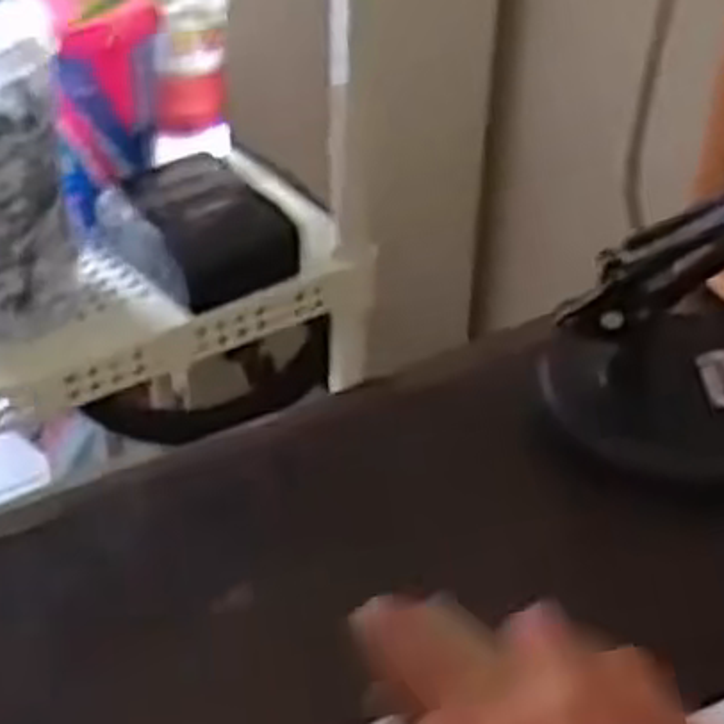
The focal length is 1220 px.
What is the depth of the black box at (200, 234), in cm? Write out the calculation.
Edge pixels: (180, 158), (255, 292)
Real size ≈ 8.5 cm
Size in the image = √((255 − 180)² + (292 − 158)²) = 154 px
Depth = focal length × real size / size in the image = 1220 × 8.5 / 154 = 67.3 cm
